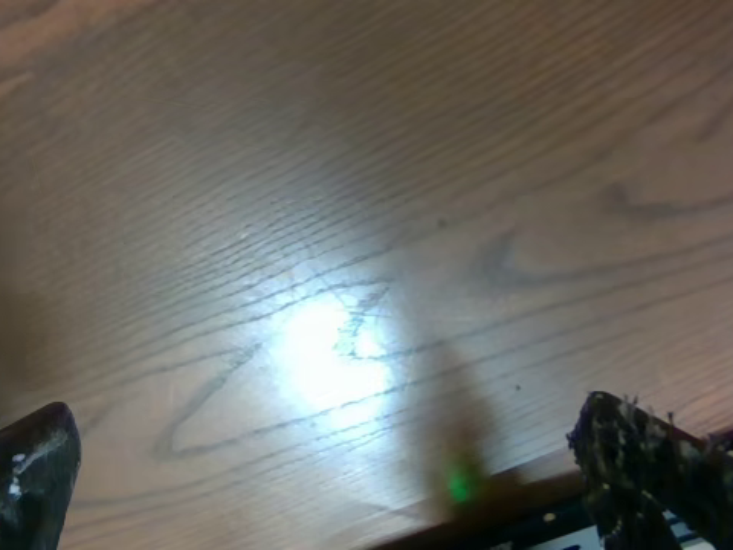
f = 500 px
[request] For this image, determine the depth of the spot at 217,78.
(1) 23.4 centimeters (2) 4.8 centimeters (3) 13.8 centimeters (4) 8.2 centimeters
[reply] (1)
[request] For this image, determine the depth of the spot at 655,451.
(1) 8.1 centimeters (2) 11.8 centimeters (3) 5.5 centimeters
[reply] (1)
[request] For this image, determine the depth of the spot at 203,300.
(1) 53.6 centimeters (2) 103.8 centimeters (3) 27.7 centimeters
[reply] (3)
